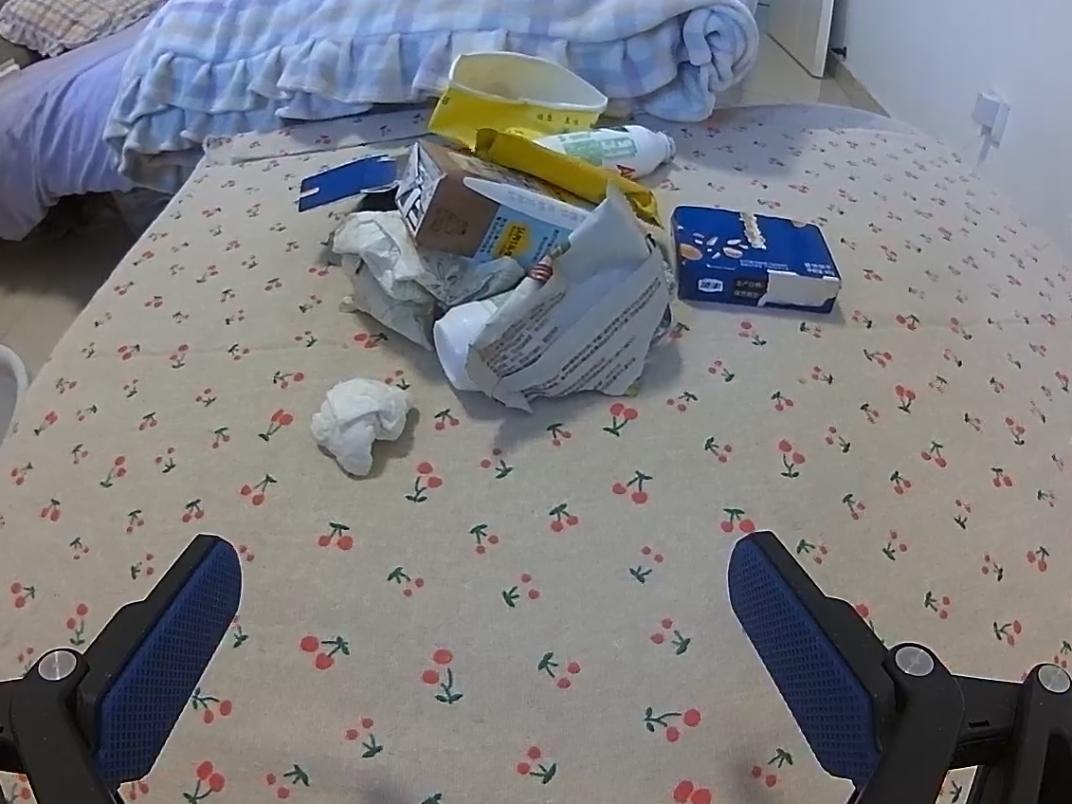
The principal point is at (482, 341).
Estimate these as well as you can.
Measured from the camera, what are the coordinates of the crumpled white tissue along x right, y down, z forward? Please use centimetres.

(-5.1, 2.0, 22.6)

